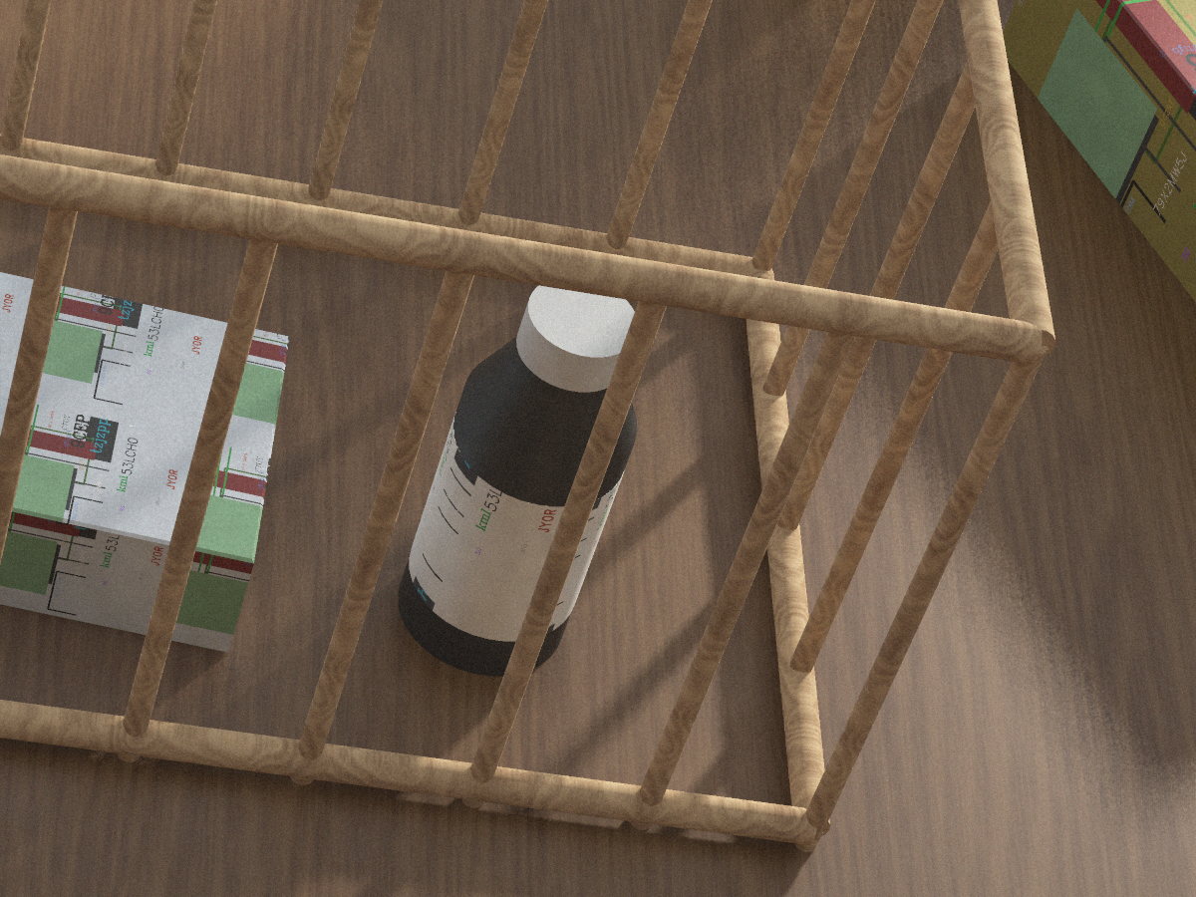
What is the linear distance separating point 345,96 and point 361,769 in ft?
0.743

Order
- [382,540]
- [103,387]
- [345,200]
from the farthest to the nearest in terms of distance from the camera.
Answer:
[345,200]
[103,387]
[382,540]

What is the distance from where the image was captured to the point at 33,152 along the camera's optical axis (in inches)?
46.92

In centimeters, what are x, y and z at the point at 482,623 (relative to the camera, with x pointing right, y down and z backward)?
(-3.2, 4.8, -109.1)

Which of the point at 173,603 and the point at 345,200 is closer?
the point at 173,603

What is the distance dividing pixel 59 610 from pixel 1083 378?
356mm

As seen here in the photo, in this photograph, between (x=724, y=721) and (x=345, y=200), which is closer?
(x=724, y=721)

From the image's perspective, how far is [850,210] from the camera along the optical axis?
114.6cm

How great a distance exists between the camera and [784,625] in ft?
3.722

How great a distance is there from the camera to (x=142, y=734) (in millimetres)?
1045

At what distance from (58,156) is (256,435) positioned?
147mm

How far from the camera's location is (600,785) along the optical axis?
107.3 centimetres

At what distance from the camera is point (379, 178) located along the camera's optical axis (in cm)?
124.0

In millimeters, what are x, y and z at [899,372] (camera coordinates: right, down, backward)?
(94, -24, -1238)

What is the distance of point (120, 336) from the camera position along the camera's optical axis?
43.60 inches

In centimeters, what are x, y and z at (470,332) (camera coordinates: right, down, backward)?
(-3.8, -3.5, -120.1)

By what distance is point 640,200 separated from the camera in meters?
1.216

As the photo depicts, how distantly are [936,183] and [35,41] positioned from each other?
27.6 centimetres

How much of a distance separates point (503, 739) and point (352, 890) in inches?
2.22

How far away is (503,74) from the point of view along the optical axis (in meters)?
1.179

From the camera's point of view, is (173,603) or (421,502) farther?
(421,502)

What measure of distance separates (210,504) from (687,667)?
14.9cm

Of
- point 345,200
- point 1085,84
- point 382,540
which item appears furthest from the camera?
point 1085,84
